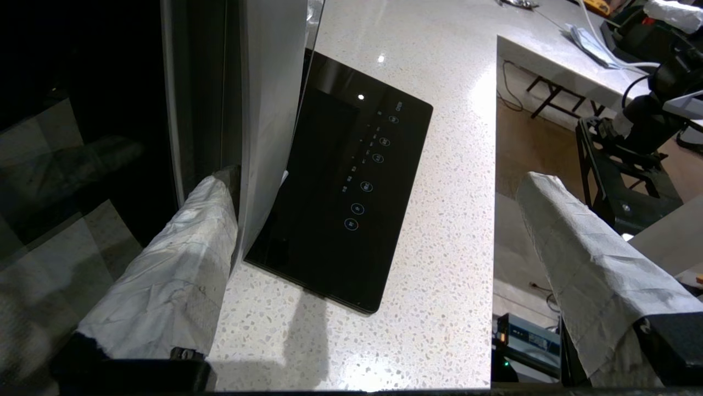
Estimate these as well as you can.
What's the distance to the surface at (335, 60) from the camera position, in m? 0.452
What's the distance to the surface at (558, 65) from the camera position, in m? 0.745
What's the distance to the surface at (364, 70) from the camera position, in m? 0.471
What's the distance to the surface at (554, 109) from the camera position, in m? 2.347
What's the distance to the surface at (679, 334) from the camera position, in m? 0.065
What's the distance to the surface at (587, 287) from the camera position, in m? 0.083
